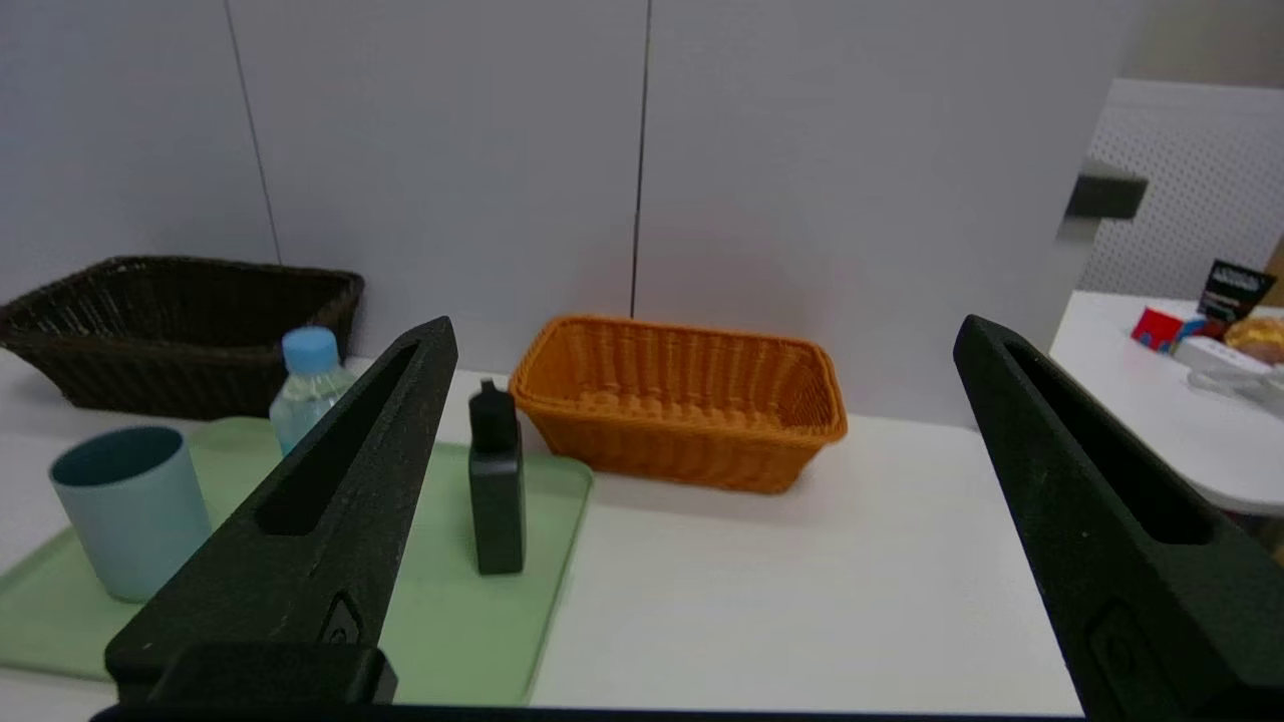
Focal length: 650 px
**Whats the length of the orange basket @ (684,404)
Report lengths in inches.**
11.0in

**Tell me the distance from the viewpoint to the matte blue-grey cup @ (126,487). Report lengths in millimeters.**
394mm

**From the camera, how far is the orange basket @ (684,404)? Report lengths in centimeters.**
69.9cm

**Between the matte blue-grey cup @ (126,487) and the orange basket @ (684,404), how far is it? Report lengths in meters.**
0.472m

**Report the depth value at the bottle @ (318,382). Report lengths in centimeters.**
42.6cm

